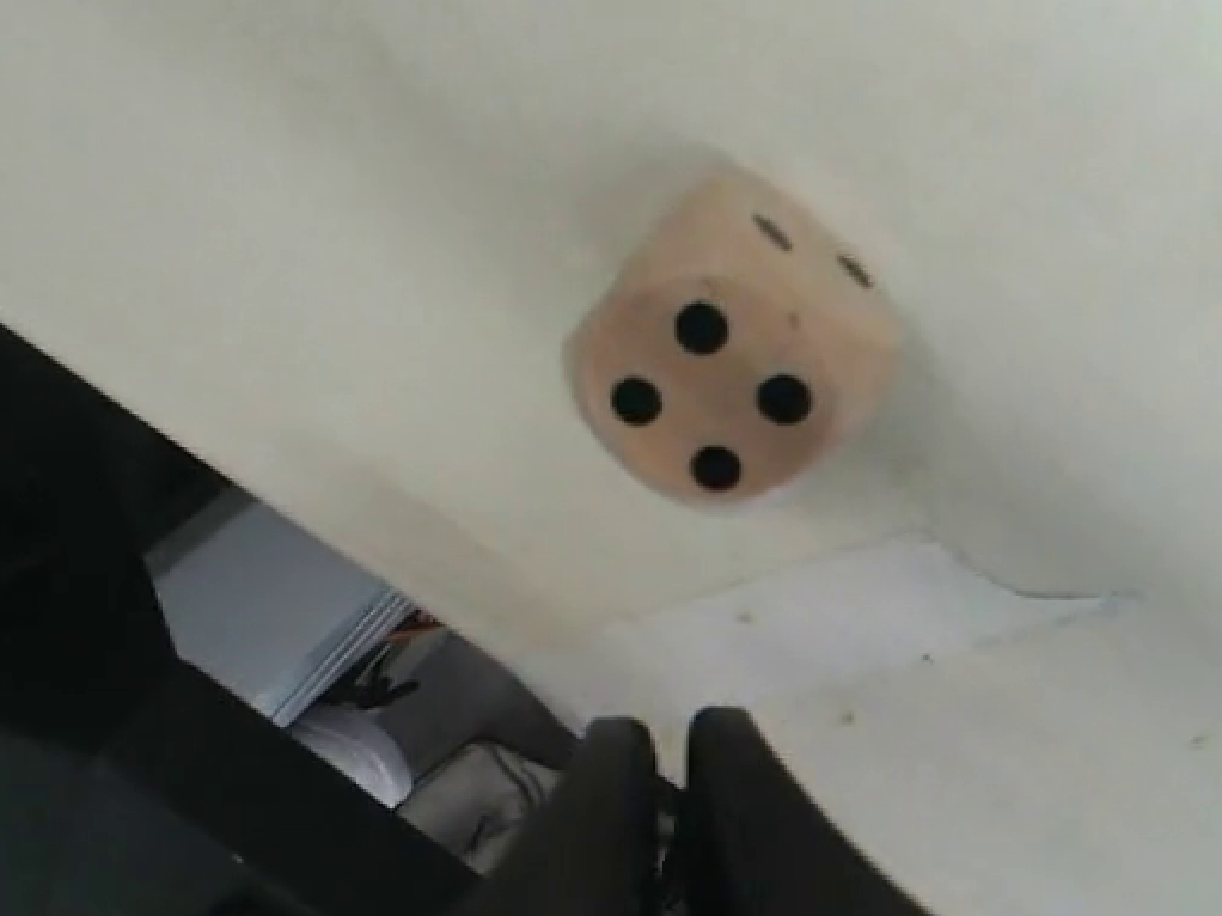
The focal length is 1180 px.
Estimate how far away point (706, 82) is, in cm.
14.2
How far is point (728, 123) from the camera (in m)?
0.143
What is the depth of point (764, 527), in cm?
17.0
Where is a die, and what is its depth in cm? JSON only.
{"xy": [732, 352], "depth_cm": 13.0}
